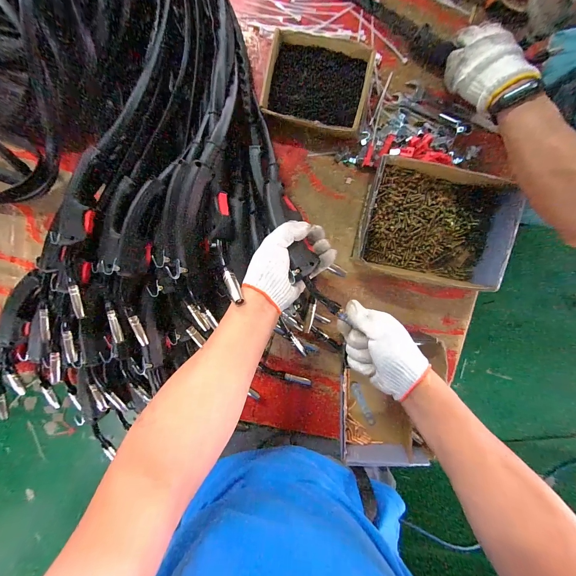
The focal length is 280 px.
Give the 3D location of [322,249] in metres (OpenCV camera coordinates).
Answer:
(0.051, -0.057, 0.423)

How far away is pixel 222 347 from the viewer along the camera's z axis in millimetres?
343

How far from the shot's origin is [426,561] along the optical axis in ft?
1.753

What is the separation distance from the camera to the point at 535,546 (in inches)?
10.40

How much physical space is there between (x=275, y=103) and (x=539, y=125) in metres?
0.405

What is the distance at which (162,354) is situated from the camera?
1.692 feet

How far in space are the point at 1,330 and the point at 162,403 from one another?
1.580ft

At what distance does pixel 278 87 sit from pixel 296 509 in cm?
66.7

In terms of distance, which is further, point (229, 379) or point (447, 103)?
point (447, 103)

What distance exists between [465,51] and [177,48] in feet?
1.501

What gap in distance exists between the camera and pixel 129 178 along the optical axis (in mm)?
473

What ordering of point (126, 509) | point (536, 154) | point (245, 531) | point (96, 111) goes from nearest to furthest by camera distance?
point (126, 509) < point (245, 531) < point (536, 154) < point (96, 111)

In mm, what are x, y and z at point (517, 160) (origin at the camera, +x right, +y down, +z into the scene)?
(344, -191, 422)

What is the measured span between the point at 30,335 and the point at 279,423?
53.1 cm

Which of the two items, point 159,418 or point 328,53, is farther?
point 328,53

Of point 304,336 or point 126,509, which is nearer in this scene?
point 126,509

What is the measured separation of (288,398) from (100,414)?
392 mm

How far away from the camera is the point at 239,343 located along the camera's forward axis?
35.1cm

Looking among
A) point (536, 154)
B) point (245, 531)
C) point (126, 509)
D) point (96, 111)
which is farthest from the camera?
point (96, 111)

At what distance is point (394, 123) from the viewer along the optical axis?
51.1 centimetres

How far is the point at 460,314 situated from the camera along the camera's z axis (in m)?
0.554

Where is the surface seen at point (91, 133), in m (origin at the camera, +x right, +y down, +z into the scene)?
(-0.347, -0.274, 0.499)

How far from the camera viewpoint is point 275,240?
39.4cm
